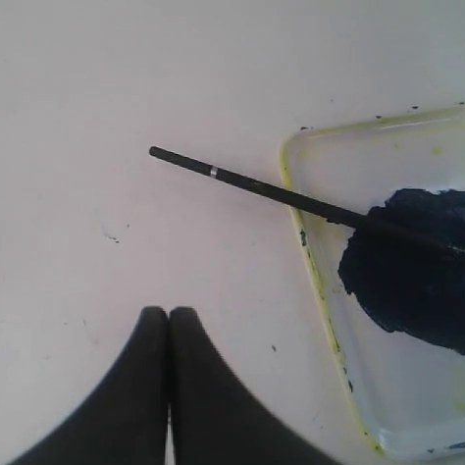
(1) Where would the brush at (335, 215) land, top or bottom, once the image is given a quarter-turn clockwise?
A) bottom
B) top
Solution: A
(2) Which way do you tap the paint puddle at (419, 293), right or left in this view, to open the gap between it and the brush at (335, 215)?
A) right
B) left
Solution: A
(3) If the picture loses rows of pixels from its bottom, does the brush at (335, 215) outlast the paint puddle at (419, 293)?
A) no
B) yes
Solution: B
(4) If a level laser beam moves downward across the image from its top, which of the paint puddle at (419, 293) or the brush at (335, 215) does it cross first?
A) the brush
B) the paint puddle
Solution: A
